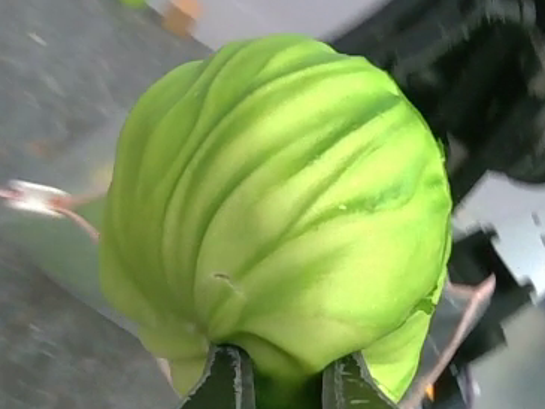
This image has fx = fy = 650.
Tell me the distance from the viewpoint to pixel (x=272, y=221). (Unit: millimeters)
Approx. 115 millimeters
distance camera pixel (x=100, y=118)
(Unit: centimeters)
Approx. 54.9 centimeters
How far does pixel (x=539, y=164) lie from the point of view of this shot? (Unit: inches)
Approx. 9.6 inches
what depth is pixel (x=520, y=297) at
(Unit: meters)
Approx. 0.433 meters
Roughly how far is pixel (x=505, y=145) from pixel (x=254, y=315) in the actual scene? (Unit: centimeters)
Approx. 14.2 centimeters
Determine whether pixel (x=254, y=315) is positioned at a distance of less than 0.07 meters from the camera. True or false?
False
